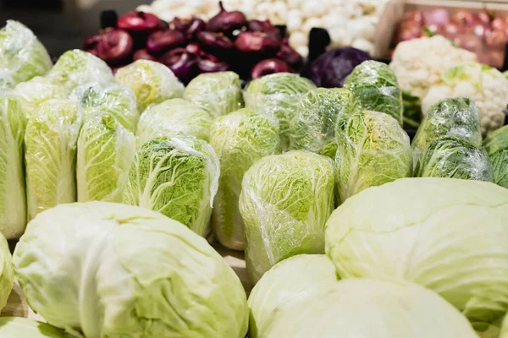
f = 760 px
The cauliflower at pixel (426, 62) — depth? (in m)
Roughly 1.779m.
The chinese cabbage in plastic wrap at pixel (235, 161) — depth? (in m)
Roughly 1.288m.
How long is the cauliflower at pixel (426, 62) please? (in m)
I make the cauliflower at pixel (426, 62) about 0.183m.
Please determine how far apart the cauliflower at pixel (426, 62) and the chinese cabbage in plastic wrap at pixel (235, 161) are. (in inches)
About 27.4in apart.
